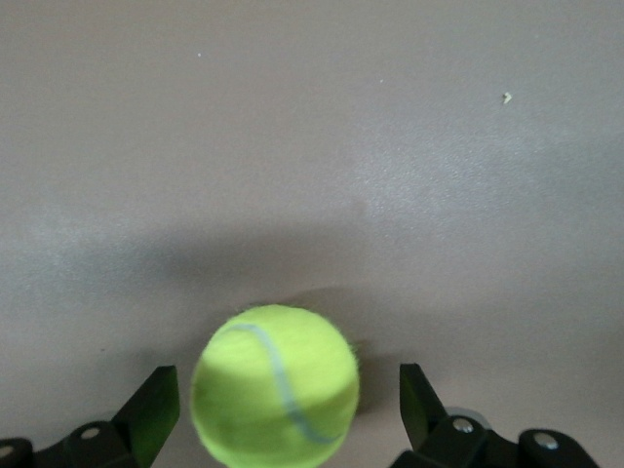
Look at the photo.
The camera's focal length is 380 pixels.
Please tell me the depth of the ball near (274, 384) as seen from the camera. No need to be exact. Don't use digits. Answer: fifteen centimetres
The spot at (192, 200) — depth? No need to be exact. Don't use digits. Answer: nineteen centimetres
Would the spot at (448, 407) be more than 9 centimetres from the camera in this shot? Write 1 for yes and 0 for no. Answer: 1
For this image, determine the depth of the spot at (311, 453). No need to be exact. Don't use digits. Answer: fifteen centimetres
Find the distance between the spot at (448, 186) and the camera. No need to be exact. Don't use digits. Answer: eighteen centimetres
